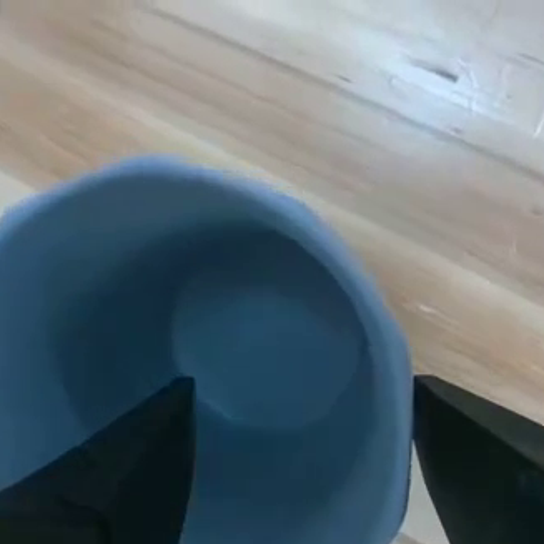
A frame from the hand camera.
1. Up or down, and how much, to bring the fingers in line with the light blue mug located at (158,273) in the wrist camera picture (cm)? Use signs: + is up.
+1.0
2. Can you confirm the light blue mug located at (158,273) lies to the right of the end effector? Yes or no?
no
3. Along the line the hand is pointing, how far ahead of the fingertips does the light blue mug located at (158,273) lie (cm)?
5.0
